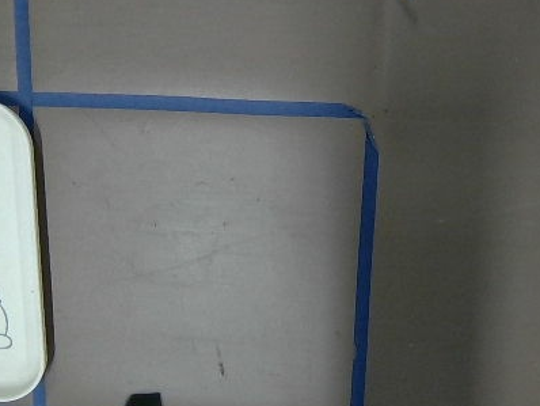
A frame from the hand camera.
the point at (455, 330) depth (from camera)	46 centimeters
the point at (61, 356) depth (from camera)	49 centimeters
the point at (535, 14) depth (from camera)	40 centimeters
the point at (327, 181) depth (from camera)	44 centimeters
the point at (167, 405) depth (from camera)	49 centimeters
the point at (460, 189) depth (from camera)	43 centimeters
